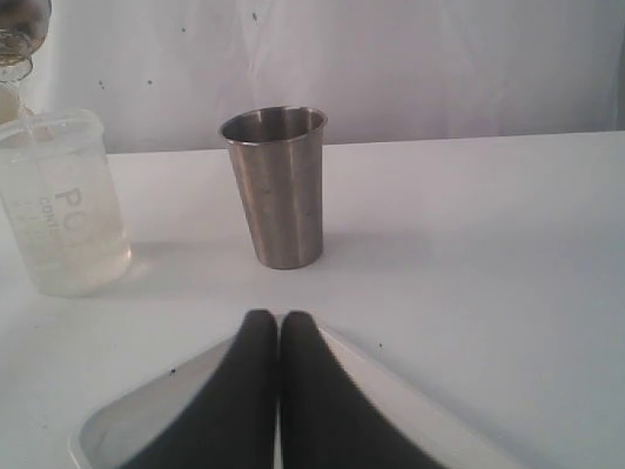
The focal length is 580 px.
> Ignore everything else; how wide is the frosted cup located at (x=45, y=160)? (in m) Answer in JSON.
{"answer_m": 0.087}
